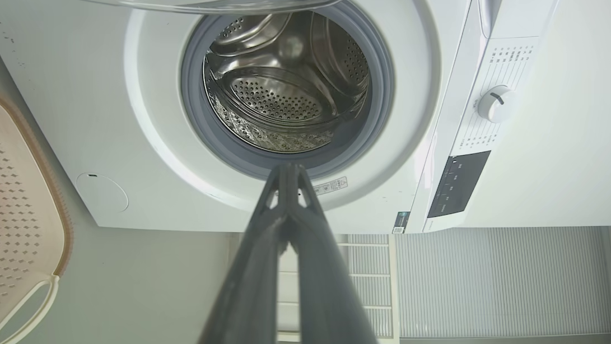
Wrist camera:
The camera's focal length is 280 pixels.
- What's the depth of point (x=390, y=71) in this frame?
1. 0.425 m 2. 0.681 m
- 1
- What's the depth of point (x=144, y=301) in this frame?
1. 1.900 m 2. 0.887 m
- 2
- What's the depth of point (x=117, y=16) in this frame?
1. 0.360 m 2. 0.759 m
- 1
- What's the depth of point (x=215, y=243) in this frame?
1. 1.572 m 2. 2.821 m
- 1
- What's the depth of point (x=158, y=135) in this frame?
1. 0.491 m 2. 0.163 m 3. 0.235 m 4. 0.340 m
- 1
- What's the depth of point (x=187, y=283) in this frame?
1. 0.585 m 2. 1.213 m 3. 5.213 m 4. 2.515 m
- 2
